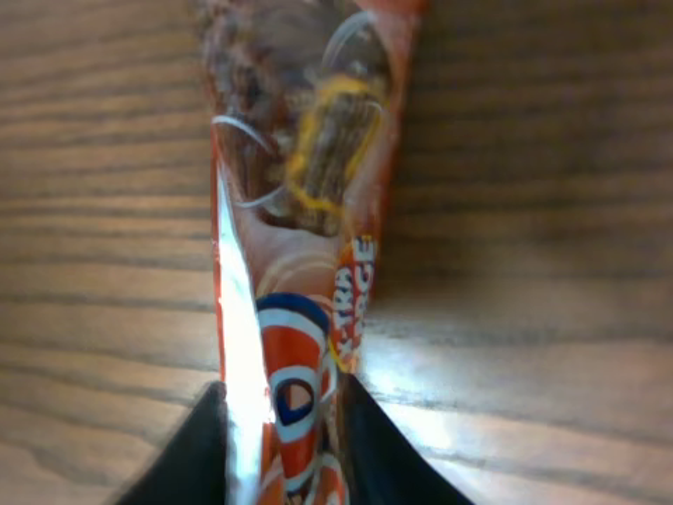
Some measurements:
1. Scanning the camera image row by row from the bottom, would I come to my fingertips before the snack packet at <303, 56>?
Yes.
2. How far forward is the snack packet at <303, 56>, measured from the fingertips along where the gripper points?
About 1.6 cm.
